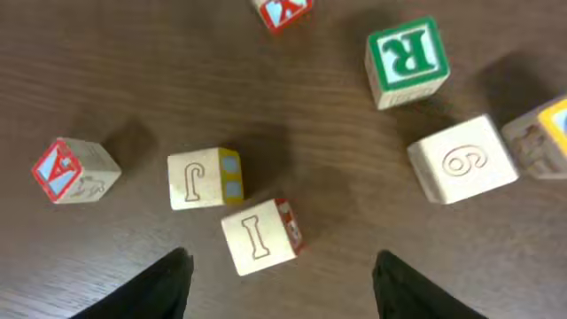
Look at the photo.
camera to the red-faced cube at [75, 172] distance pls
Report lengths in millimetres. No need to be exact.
169

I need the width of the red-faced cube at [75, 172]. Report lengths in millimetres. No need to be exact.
42

